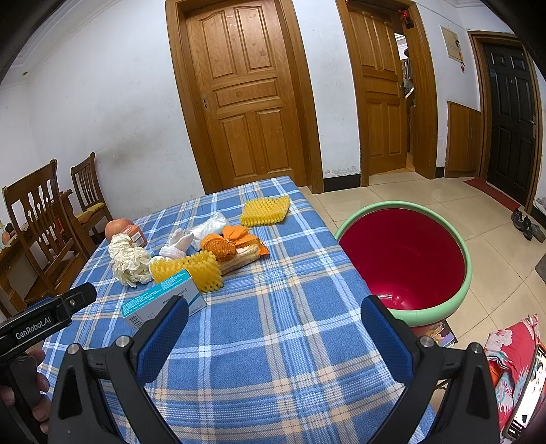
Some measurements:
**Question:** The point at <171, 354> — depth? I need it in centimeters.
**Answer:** I'd say 17.3 centimeters.

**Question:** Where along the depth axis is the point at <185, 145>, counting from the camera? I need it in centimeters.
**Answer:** It's about 140.3 centimeters away.

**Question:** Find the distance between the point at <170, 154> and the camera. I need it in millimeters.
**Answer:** Maybe 1422 millimeters.

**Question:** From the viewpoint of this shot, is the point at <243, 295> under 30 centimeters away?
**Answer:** Yes.

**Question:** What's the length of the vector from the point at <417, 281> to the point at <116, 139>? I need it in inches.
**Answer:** About 82.1 inches apart.

